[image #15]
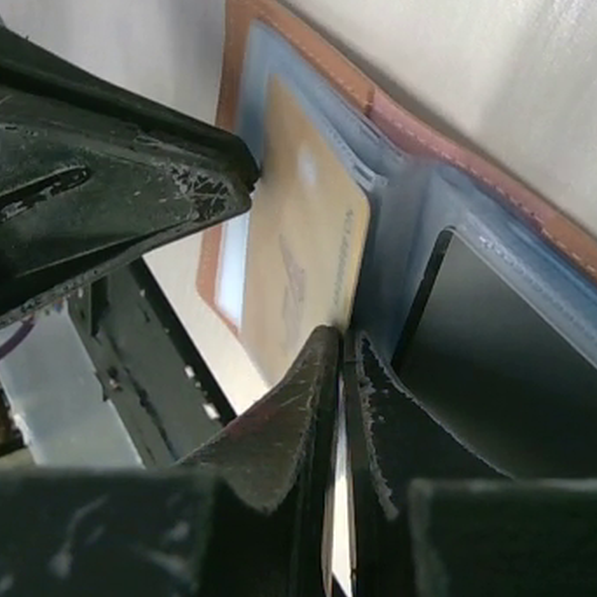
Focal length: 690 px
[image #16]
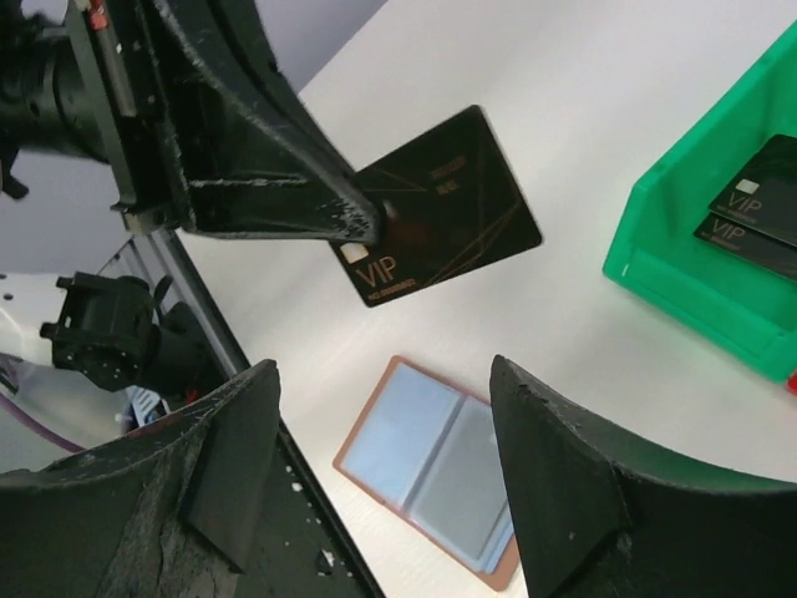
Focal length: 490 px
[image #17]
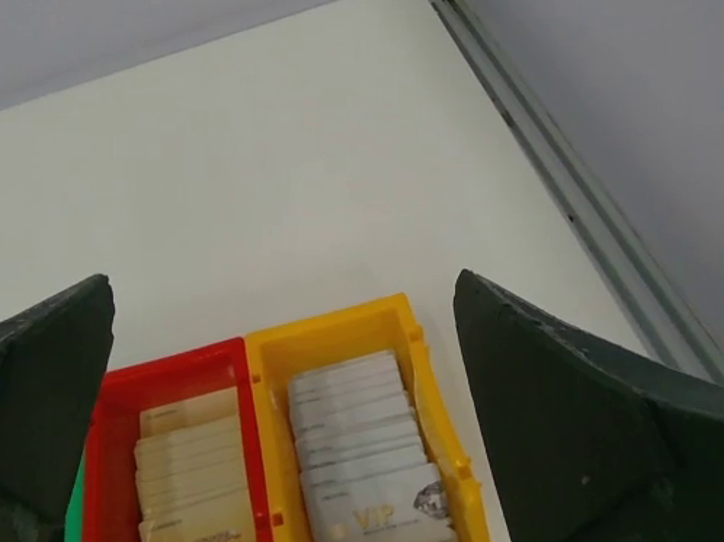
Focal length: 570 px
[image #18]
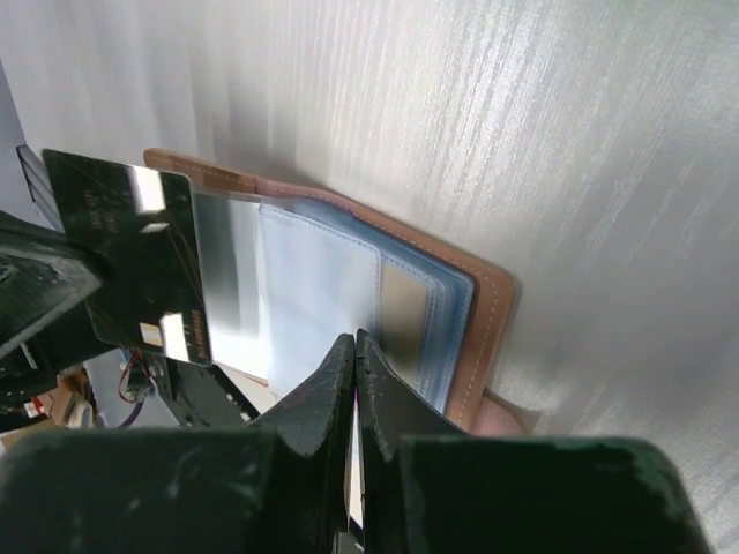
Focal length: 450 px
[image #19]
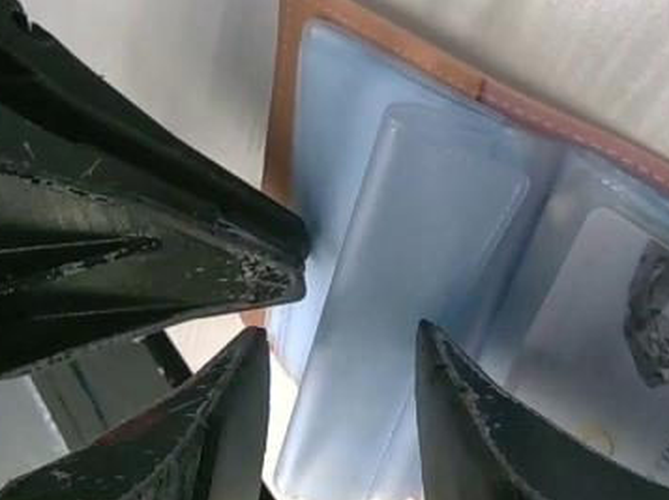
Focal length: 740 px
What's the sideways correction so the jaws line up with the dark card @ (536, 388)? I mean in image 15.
0.033 metres to the right or so.
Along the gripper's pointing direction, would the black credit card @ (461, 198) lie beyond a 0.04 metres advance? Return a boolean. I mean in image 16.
True
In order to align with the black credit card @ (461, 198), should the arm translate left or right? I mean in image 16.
Pretty sure it's right.
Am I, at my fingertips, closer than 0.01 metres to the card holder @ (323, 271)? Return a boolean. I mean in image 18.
False
